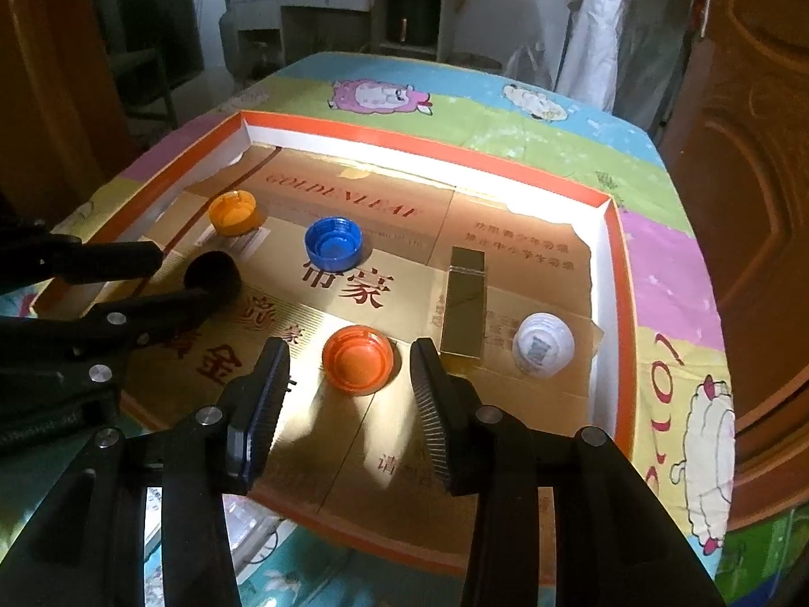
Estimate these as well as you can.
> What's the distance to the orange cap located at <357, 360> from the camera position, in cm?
15.2
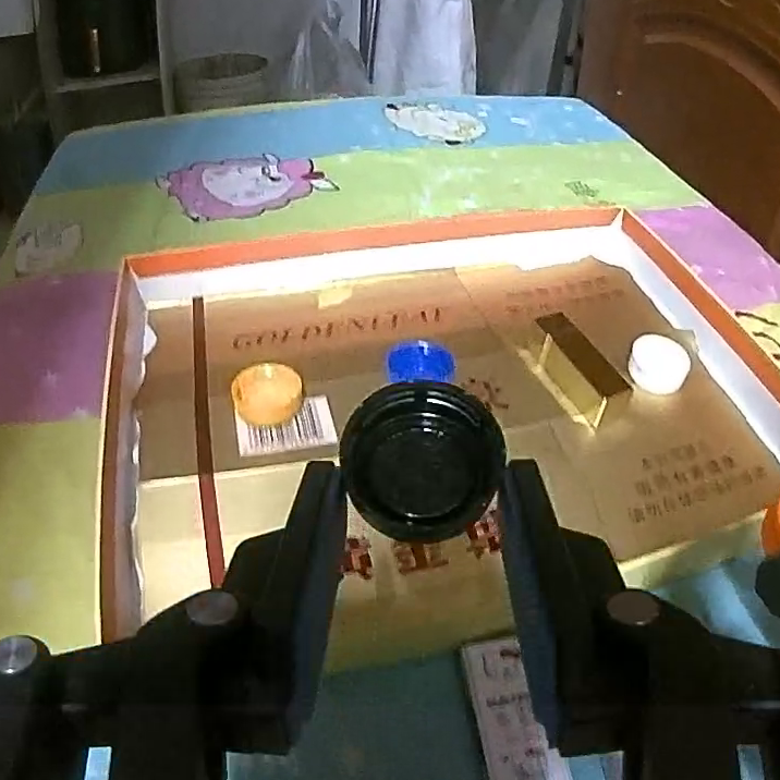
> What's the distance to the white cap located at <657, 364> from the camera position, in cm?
31.1
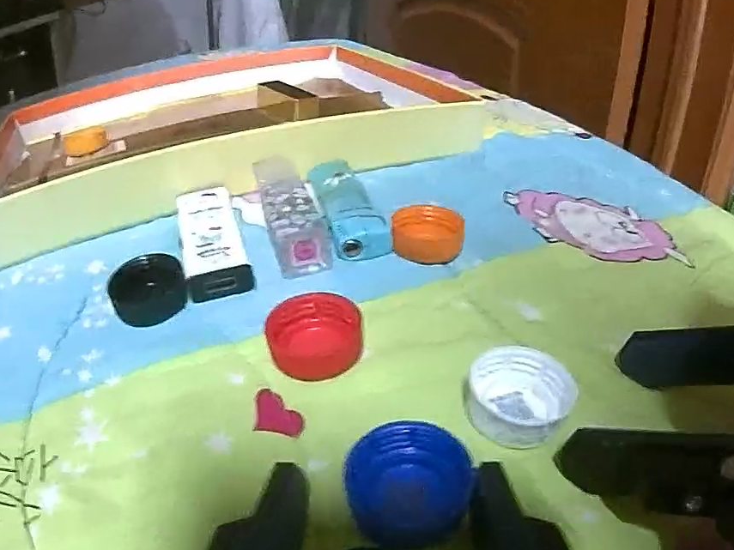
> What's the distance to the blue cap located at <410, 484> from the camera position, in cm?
12.2
